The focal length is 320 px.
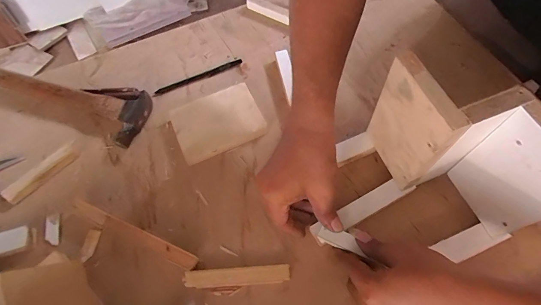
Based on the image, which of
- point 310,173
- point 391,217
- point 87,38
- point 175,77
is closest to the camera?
point 310,173

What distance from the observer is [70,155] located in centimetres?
45.4

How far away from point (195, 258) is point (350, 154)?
0.24 m

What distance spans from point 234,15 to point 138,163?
0.32m

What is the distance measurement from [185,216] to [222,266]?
0.284ft

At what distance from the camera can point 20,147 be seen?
1.573 feet

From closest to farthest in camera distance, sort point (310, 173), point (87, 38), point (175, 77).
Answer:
point (310, 173) < point (175, 77) < point (87, 38)

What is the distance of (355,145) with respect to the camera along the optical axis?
0.43 m

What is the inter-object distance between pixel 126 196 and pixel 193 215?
103 mm

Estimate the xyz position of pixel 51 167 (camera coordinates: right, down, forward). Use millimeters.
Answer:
(-307, 21, 443)

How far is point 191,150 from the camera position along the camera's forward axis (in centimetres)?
44.3

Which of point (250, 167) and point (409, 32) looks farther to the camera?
point (409, 32)

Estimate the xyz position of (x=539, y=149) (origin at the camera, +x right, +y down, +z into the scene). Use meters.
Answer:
(0.232, -0.003, 0.272)

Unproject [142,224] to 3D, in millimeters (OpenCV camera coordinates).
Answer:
(-167, 94, 412)

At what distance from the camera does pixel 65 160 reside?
0.45m

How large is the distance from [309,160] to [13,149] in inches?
17.90

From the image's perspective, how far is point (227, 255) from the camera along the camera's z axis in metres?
0.39

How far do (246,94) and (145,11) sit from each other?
1.24 m

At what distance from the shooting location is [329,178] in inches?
13.25

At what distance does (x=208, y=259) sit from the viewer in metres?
0.39

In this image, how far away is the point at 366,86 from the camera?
50.8 centimetres
